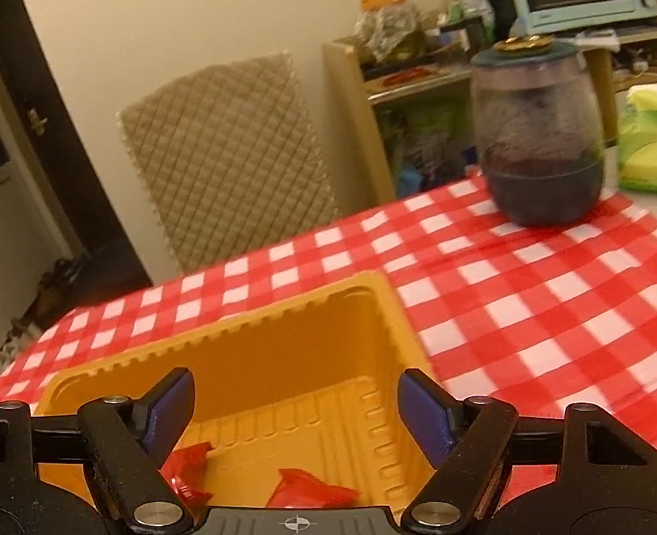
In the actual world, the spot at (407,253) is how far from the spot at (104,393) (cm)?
Approximately 30.0 cm.
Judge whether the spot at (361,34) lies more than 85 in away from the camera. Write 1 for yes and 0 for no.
0
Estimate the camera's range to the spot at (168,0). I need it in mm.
The depth is 1076 mm.
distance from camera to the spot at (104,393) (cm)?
Approximately 32.9 cm.
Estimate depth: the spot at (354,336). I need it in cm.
Estimated at 32.5 cm.
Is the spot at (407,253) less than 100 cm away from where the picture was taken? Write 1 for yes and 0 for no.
1
